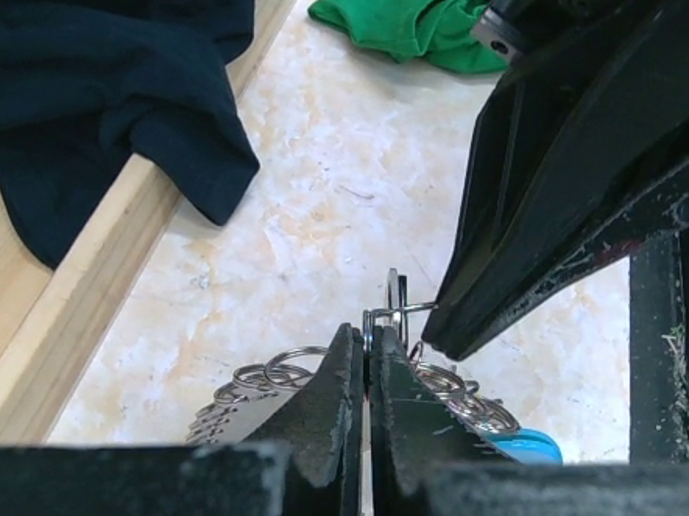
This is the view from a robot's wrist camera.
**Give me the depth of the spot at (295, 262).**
About 39.4 cm

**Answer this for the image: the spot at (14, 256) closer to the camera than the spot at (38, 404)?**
No

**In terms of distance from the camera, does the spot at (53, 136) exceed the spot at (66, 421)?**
Yes

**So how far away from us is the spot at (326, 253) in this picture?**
About 39.8 cm

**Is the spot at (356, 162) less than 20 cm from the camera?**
No

